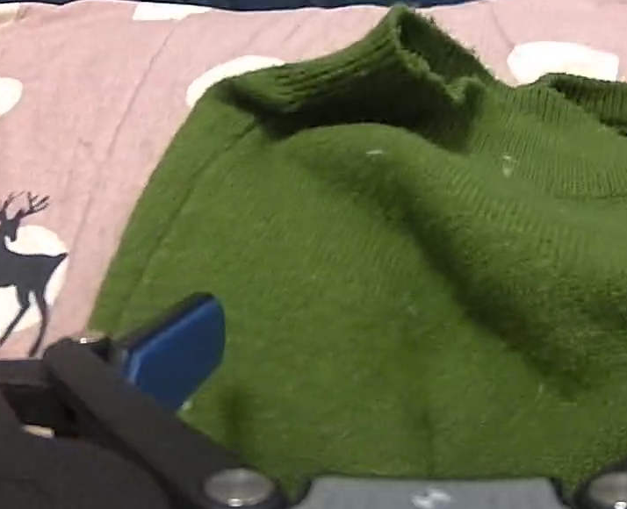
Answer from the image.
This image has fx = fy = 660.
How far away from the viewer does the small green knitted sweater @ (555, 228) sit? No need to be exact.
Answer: approx. 8 inches
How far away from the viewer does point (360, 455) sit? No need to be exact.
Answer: approx. 7 inches
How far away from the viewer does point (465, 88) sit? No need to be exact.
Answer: approx. 10 inches
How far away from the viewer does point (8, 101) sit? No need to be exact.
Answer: approx. 17 inches
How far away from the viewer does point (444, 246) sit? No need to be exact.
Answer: approx. 8 inches
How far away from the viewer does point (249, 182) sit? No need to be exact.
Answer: approx. 9 inches
